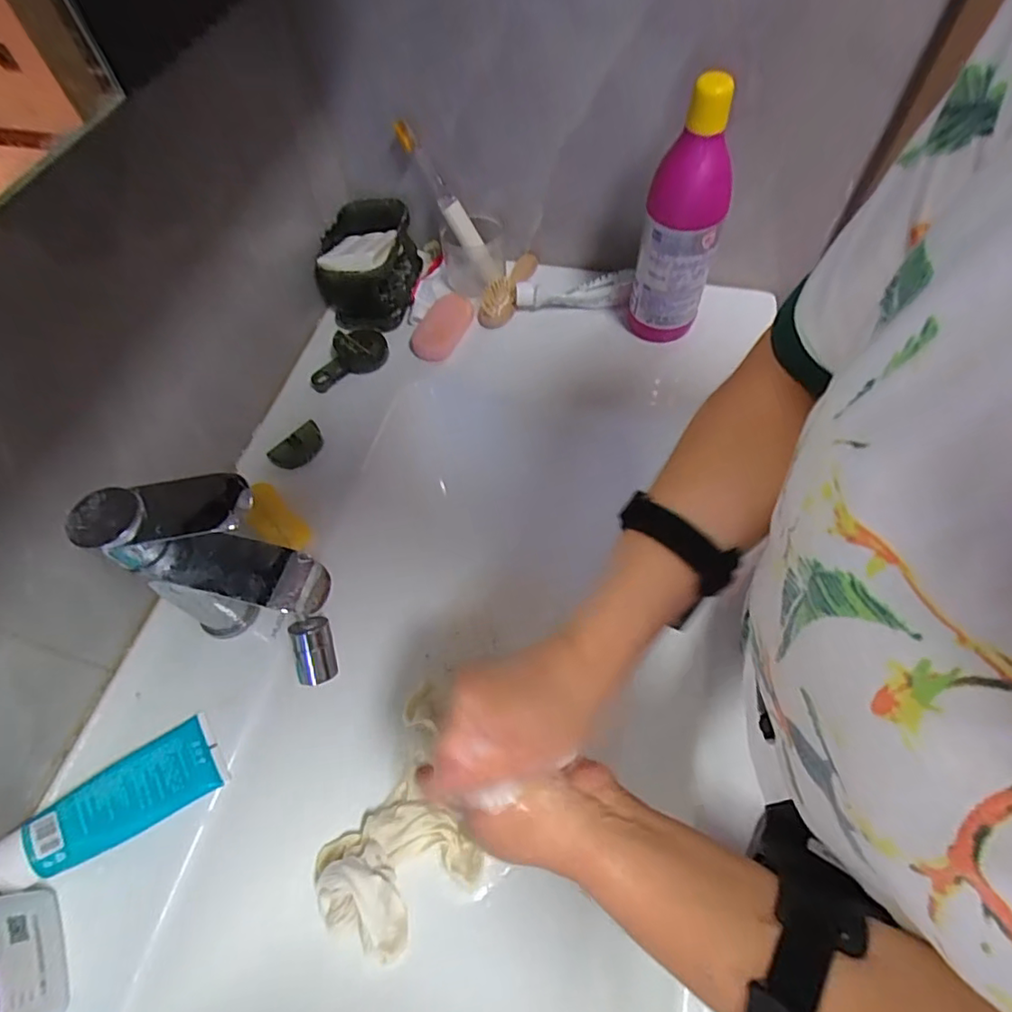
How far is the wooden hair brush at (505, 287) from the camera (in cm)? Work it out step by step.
Edges: (528, 252), (489, 329)
Real size parallel to the image plane ≈ 10.3 cm
Apparent size = √((528 - 489)² + (329 - 252)²) = 86 px
Focal length ≈ 560 px
Distance = focal length · real size / apparent size = 560 · 10.3 / 86 = 67.1 cm
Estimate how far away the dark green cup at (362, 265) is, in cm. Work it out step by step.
Edges: (368, 198), (368, 328)
Real size parallel to the image plane ≈ 15.2 cm
Apparent size = 328 - 198 = 130 px
Distance = focal length · real size / apparent size = 560 · 15.2 / 130 = 65.5 cm
